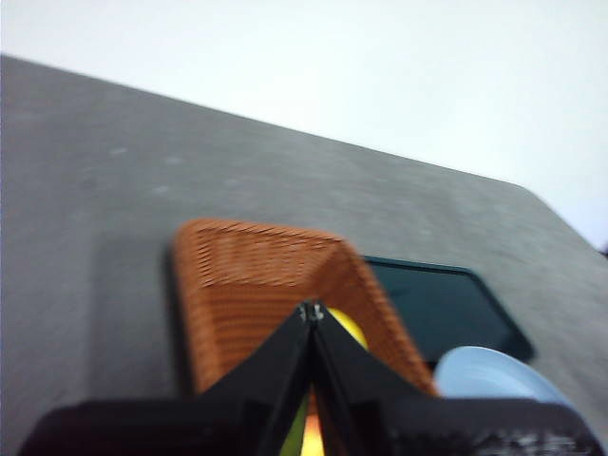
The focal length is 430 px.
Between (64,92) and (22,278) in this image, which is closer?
(22,278)

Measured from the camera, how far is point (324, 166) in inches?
29.99

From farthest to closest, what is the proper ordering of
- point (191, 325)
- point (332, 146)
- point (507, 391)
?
point (332, 146)
point (507, 391)
point (191, 325)

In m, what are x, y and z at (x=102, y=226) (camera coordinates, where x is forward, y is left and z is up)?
(0.433, 0.209, 0.002)

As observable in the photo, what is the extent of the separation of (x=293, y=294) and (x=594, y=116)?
3.283 ft

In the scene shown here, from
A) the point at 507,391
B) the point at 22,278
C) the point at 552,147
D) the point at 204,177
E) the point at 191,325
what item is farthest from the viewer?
the point at 552,147

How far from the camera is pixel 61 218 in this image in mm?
421

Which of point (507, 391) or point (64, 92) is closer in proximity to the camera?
point (507, 391)

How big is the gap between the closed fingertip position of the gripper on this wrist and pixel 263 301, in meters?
0.303

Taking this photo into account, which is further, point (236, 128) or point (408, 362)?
point (236, 128)

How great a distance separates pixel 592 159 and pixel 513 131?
32.7cm

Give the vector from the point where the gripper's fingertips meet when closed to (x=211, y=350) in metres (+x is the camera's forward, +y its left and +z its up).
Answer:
(0.164, 0.068, -0.057)

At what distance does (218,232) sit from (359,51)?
0.515m

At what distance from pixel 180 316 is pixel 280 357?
316 millimetres

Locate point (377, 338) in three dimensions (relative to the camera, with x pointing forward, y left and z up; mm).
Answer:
(402, -62, -103)

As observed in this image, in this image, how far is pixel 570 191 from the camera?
122.7cm

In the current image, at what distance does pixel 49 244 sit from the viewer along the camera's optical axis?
0.390 m

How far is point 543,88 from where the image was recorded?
959 millimetres

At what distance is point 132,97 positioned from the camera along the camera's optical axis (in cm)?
67.0

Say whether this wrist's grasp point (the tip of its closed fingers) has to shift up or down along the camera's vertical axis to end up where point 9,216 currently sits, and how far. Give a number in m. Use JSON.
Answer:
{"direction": "up", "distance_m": 0.038}

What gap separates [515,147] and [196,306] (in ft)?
3.166

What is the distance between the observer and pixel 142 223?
461mm

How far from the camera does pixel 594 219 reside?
135.3cm

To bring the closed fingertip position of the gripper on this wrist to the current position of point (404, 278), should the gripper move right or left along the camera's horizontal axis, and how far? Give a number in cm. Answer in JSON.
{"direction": "right", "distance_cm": 12.5}

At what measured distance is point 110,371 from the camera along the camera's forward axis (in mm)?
323

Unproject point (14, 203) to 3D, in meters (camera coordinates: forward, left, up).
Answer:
(0.410, 0.281, 0.024)

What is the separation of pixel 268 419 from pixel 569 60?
1.099m
